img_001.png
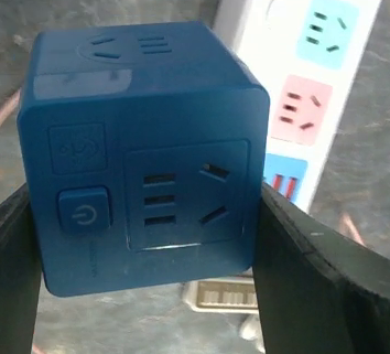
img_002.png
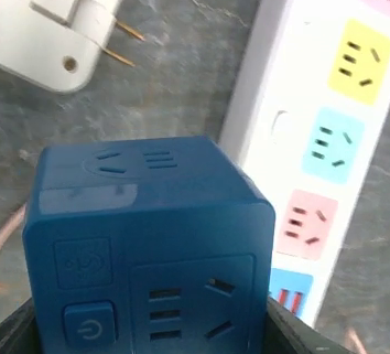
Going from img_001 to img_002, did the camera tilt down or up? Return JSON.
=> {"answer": "up"}
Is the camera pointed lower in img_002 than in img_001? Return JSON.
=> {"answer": "no"}
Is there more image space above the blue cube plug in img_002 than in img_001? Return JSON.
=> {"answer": "yes"}
